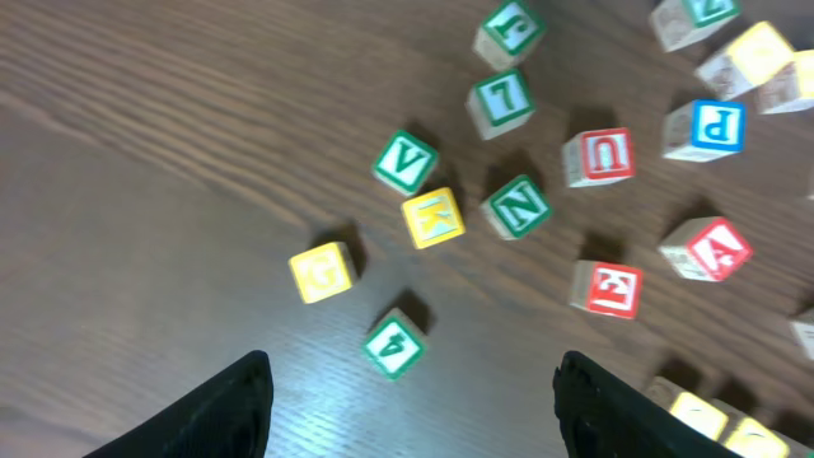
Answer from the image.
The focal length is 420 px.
1. Taking error as where the robot ended minus where it should be, in image x increasing rightward: if it should be at the green picture cube at (405, 163) but ended at the cropped cube at (598, 153), is the error negative or positive?
positive
2. Suppose something hits the cropped cube at (598, 153) on the side opposite the green picture cube at (405, 163). Does the cropped cube at (598, 153) move left or right in the image?
left
